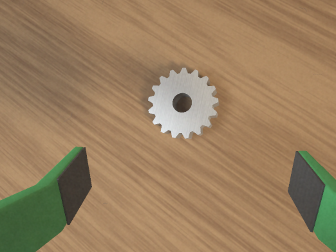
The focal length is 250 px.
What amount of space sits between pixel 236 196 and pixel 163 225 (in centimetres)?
6.3

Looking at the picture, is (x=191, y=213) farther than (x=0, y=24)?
No

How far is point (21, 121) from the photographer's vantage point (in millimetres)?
244

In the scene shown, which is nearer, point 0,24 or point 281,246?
point 281,246

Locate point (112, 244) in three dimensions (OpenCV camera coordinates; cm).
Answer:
(-4.6, 9.8, 21.1)

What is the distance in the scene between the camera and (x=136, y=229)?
20.7cm

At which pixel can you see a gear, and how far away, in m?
(177, 92), 0.192 m

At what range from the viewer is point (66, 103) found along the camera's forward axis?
0.765ft

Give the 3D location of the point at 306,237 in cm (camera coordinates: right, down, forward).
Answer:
(9.9, 7.9, 17.5)

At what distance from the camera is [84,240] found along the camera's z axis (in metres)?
0.218

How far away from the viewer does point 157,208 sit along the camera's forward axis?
20.4 centimetres

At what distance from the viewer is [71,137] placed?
0.229 meters

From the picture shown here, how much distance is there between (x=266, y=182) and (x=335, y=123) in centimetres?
6.6

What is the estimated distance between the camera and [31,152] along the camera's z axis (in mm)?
238

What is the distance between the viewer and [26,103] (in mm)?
244

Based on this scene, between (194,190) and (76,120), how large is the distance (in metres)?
0.121

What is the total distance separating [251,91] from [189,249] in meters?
0.133
